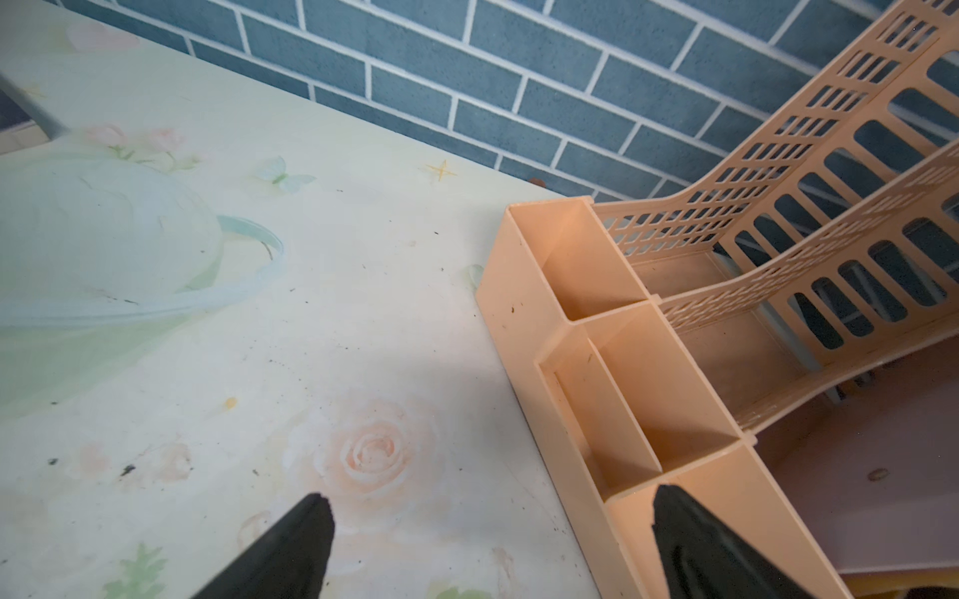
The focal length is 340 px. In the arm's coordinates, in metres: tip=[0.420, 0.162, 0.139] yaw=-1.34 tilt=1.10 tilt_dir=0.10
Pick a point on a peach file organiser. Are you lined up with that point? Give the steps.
Peach file organiser: pixel (648, 337)
Going straight down, the gripper lands at: (436, 532)
Error right in the image ≈ 0.110 m
Error up in the image ≈ 0.091 m
Image right, in the arm's axes = (cos(yaw), sin(yaw)) = (cos(-1.34), sin(-1.34)) = (0.229, -0.973)
Image up, in the arm's axes = (-sin(yaw), cos(yaw)) = (0.973, 0.229)
Move = error right × image right + error up × image up = 0.110 × (0.229, -0.973) + 0.091 × (0.973, 0.229) = (0.114, -0.086) m
Target = tip + move = (0.420, 0.162) + (0.114, -0.086) = (0.534, 0.076) m
Distance to move = √(0.114² + (-0.086)²) = 0.143 m
Lined up (within 0.02 m)? 0.143 ≥ 0.02, so no
